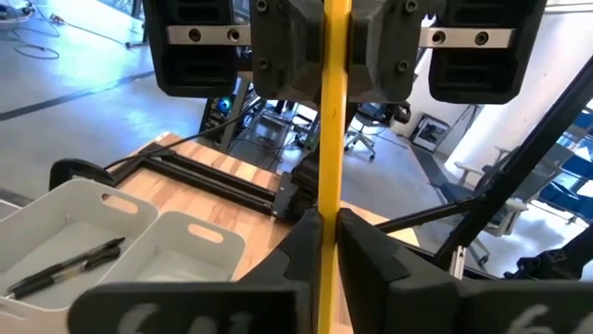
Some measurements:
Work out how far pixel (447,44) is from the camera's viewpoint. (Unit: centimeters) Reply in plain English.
The image puts pixel (447,44) at a depth of 14.0 cm.
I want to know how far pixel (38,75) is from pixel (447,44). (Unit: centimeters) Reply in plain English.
The 3D distance between pixel (38,75) and pixel (447,44) comes to 336.8 cm.
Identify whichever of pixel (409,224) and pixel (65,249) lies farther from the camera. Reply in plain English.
Measured from the camera, the farther of pixel (409,224) and pixel (65,249) is pixel (409,224).
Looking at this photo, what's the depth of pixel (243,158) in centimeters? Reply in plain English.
The range from the camera to pixel (243,158) is 232.0 cm.
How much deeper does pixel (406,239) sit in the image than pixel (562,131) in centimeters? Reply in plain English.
The extra depth of pixel (406,239) over pixel (562,131) is 26.1 cm.
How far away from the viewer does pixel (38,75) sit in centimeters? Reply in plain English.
The distance from the camera to pixel (38,75) is 251.0 cm.
